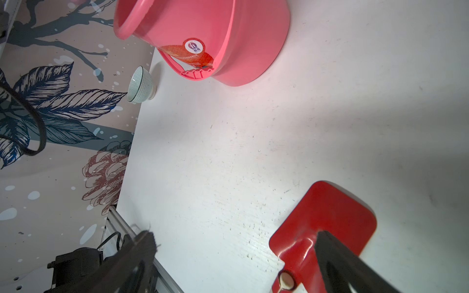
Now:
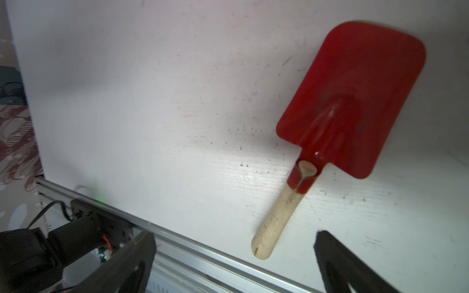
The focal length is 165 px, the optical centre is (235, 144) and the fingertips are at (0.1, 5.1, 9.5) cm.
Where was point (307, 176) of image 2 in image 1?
[284, 288]
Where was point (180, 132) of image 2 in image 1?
[212, 212]
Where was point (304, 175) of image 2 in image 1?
[282, 286]
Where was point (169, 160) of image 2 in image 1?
[199, 230]
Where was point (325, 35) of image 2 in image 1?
[310, 184]
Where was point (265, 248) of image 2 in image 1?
out of view
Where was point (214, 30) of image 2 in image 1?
[246, 156]
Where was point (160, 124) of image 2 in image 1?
[201, 201]
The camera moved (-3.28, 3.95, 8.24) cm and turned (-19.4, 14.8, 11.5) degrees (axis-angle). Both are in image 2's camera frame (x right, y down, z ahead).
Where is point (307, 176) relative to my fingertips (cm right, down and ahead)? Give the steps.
In image 1: (284, 288)
Lens distortion: small
Corrected for the turn = (284, 288) rotated by (19.4, -14.8, -11.5) degrees = (252, 200)
Disparity in x = 252 − 307 = -55 px
Pixels from centre = 252 − 235 = 17 px
Depth = (focal length × move right − pixels from centre × move ahead) / disparity = (165 × (-3.28) − 17 × 8.24) / (-55) = (-541.2 − 140.08) / (-55) = -681.28 / (-55) = 12.4 cm
Right of the camera ≈ 5.4 cm
Down from the camera ≈ 2.2 cm
Offset = (right, down, depth) − fingertips = (5.4, 2.2, 12.4) − (0.1, 5.1, 9.5) = (5.3, -2.9, 2.9) cm
Between the fingers? no
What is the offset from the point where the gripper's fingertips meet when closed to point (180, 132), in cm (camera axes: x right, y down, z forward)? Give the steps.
In image 1: (212, 212)
Lens distortion: small, but non-square pixels can throw off triangulation
Depth by eye ≈ 20.5 cm
Right of the camera = (x − centre x) × depth / focal length = (180 − 235) × 20.5 / 165 = -6.8 cm
Down from the camera = (y − centre y) × depth / focal length = (132 − 144) × 20.5 / 165 = -1.5 cm
Offset = (right, down, depth) − fingertips = (-6.8, -1.5, 20.5) − (0.1, 5.1, 9.5) = (-6.9, -6.6, 11.0) cm
Between the fingers? no
